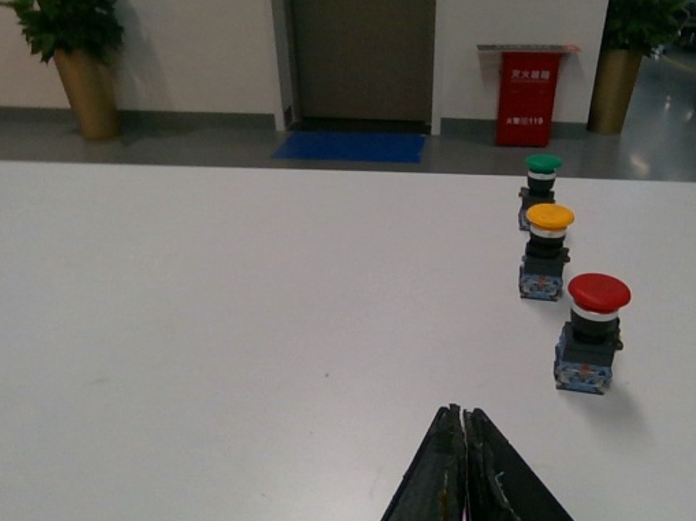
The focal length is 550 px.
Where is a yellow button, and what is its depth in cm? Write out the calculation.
Pixel: (547, 216)
Edges: (527, 217), (573, 217)
Size in the image = 573 - 527 = 46 px
Real size ≈ 3.7 cm
Depth = focal length * real size / size in the image = 550 * 3.7 / 46 = 44.2 cm
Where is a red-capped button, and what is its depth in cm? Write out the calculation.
Pixel: (596, 291)
Edges: (569, 293), (629, 293)
Size in the image = 629 - 569 = 60 px
Real size ≈ 3.7 cm
Depth = focal length * real size / size in the image = 550 * 3.7 / 60 = 33.9 cm
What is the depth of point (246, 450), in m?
0.333
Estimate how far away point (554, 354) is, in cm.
40.8
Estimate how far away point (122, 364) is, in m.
0.404
